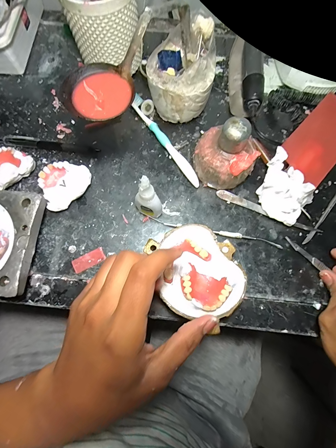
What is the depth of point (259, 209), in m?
0.295
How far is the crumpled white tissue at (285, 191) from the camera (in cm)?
28.5
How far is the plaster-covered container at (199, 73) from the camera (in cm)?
30.1
